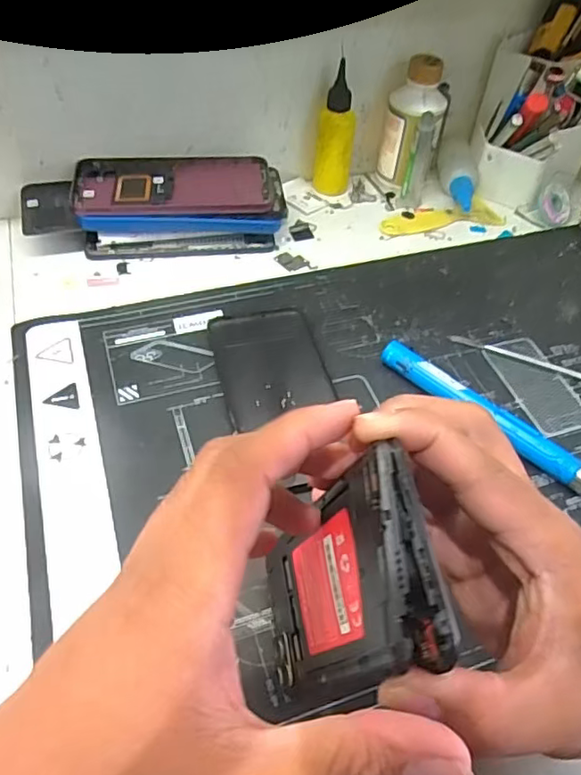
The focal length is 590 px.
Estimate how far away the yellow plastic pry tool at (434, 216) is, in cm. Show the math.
Edges: (378, 228), (500, 215)
True size across the view ≈ 12.0 cm
Apparent size = √((500 - 378)² + (228 - 215)²) = 123 px
Depth = focal length × true size / apparent size = 590 × 12.0 / 123 = 57.6 cm
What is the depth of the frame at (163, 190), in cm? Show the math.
Edges: (72, 191), (281, 191)
True size across the view ≈ 18.4 cm
Apparent size = 281 - 72 = 209 px
Depth = focal length × true size / apparent size = 590 × 18.4 / 209 = 51.9 cm
